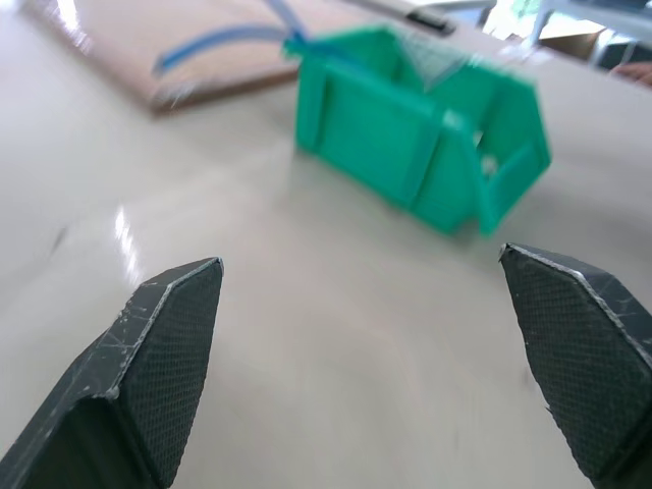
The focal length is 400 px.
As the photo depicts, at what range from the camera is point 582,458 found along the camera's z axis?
0.225ft

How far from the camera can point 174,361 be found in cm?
7.2

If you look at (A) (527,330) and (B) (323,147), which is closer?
(A) (527,330)

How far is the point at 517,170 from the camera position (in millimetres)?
269

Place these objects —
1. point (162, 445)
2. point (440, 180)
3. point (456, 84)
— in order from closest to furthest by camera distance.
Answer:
point (162, 445) → point (440, 180) → point (456, 84)

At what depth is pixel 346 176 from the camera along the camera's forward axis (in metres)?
0.300

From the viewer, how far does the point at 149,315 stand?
6.7cm

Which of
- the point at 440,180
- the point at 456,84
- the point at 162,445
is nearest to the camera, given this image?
the point at 162,445

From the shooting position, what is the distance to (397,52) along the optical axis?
35.8 cm

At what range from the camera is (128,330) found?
6.5cm

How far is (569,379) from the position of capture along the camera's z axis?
74mm

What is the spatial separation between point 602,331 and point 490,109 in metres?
0.297

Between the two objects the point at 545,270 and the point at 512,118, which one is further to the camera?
the point at 512,118

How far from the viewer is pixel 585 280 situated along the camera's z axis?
0.073 m

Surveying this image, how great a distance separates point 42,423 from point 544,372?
8.7 centimetres

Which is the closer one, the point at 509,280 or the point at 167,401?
the point at 167,401

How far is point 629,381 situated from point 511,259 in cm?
3.6

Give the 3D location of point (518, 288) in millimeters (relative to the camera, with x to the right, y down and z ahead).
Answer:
(44, 10, 91)

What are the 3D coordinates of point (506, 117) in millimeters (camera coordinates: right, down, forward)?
(143, -101, 316)

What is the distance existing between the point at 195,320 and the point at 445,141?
19.8 centimetres

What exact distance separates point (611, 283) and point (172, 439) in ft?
0.273

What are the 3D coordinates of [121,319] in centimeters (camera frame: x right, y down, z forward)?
(-3.4, 1.2, 6.7)

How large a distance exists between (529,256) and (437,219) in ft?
0.603
